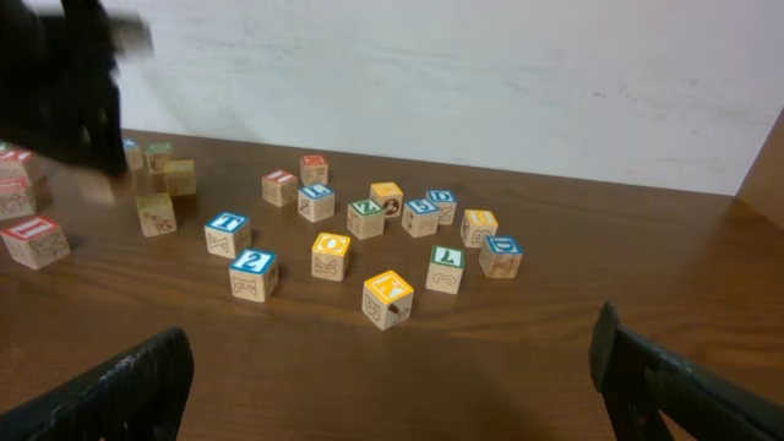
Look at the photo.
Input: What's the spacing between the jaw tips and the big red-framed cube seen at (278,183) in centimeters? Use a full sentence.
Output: From the end effector fingertips to the big red-framed cube seen at (278,183) it is 38.0 centimetres.
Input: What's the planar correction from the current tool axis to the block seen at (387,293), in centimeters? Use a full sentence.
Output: To center the block seen at (387,293) on the tool axis, the gripper moves 0.2 centimetres left and 11.0 centimetres down.
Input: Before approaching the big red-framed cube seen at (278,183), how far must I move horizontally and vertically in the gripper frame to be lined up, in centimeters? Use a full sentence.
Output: To center the big red-framed cube seen at (278,183) on the tool axis, the gripper moves 12.6 centimetres left and 7.8 centimetres down.
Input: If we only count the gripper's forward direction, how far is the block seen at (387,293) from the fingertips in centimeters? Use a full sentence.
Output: Counting only the direction the gripper points, the block seen at (387,293) is ahead of the jaw tips by 18.6 centimetres.
